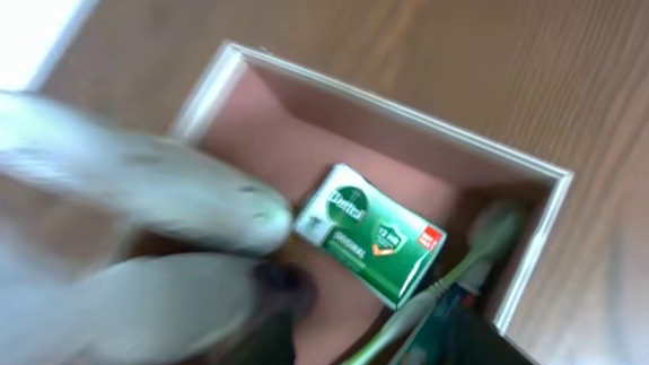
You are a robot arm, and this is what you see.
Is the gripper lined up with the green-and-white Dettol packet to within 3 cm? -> No
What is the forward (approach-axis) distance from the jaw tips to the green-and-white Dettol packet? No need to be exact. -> 13 cm
